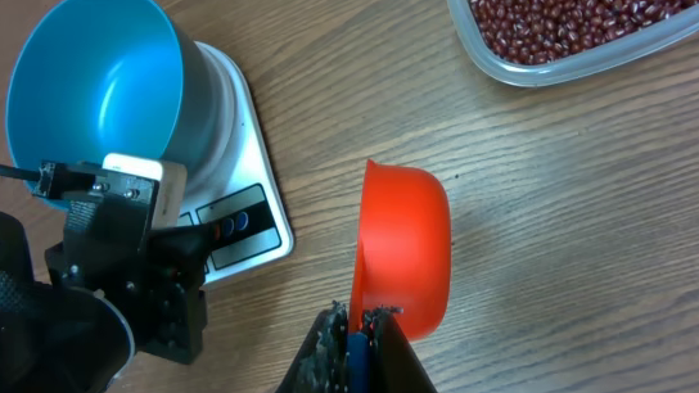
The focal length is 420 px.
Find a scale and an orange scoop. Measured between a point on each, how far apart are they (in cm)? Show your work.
Scale: at (231, 192), depth ≈ 35.1 cm
Orange scoop: at (402, 249), depth ≈ 12.5 cm
Gap in the image plane ≈ 12.6 cm
Depth gap = 35.1 - 12.5 = 22.6 cm
Straight-line distance = sqrt(gap in the image plane^2 + depth gap^2) = sqrt(12.6^2 + 22.6^2) = 25.9 cm
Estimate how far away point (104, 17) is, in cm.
32.9
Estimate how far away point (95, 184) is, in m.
0.23
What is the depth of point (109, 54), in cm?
35.7
